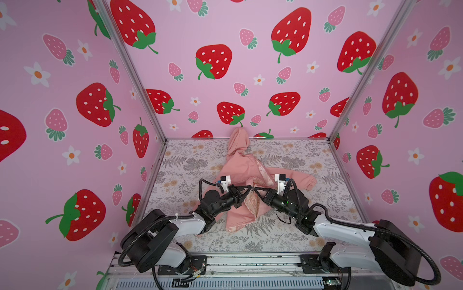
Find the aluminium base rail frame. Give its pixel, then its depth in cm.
(248, 271), 74.5 cm
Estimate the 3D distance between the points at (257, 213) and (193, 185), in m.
0.404
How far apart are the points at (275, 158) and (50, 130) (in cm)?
101.3
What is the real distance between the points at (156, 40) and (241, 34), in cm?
39.2
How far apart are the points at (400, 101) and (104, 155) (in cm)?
125.0
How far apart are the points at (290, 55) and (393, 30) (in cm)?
42.7
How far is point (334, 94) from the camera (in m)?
1.027
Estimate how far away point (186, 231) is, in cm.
57.0
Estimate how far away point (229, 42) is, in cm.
82.0
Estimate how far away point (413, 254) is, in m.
0.437
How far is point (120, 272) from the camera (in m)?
0.744
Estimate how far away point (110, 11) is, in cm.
71.7
